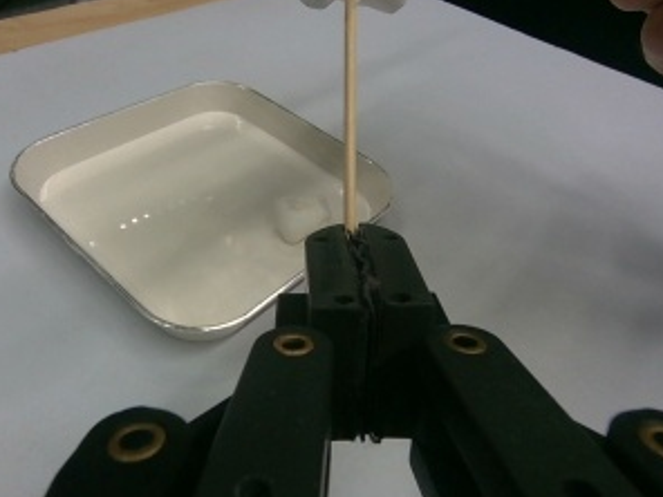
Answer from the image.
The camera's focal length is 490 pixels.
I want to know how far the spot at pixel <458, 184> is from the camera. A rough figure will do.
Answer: 305 millimetres
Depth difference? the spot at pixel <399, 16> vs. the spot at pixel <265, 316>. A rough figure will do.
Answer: 270 millimetres
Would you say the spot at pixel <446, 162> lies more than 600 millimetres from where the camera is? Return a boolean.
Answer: False
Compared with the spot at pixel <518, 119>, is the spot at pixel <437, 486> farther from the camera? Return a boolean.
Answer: False
